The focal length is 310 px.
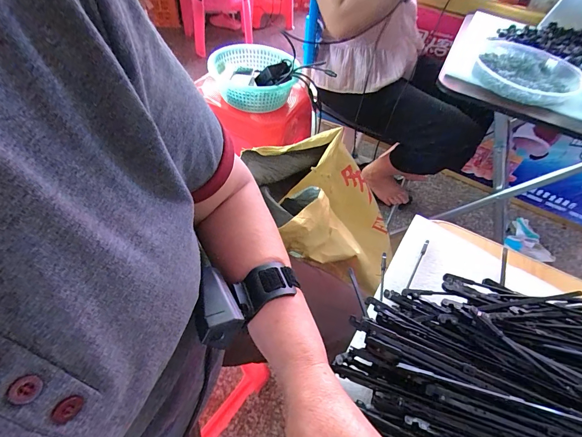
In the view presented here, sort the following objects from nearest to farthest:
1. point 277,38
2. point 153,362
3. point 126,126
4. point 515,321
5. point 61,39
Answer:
point 61,39, point 126,126, point 153,362, point 515,321, point 277,38

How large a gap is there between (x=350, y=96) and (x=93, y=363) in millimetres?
969

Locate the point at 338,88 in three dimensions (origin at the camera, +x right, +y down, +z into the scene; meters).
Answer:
(0.147, -0.402, 0.976)

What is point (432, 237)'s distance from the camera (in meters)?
0.37

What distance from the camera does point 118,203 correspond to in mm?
180

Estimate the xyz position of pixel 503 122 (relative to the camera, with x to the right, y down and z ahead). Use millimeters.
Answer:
(797, -361, 1179)

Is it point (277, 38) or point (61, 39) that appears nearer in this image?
point (61, 39)

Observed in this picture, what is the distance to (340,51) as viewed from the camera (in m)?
0.98

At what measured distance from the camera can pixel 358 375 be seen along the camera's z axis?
0.26 meters

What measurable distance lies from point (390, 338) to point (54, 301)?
0.23 m

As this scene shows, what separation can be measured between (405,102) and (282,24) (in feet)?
6.53

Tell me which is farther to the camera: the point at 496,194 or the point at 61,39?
the point at 496,194

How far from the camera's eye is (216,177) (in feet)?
0.97

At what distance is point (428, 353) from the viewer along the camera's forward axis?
25.2 centimetres

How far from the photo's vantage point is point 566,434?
0.725ft

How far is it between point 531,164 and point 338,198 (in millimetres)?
1080

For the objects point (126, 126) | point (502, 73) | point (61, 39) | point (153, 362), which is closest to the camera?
point (61, 39)

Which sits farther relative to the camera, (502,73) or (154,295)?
(502,73)

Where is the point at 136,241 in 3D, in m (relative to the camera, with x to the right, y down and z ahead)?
(-0.092, 0.014, 0.188)

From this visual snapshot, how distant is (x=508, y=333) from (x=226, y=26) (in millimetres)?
2847

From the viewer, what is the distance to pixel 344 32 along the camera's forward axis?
89.8 centimetres

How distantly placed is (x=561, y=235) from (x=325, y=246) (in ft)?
4.69

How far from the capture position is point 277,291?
0.27 meters
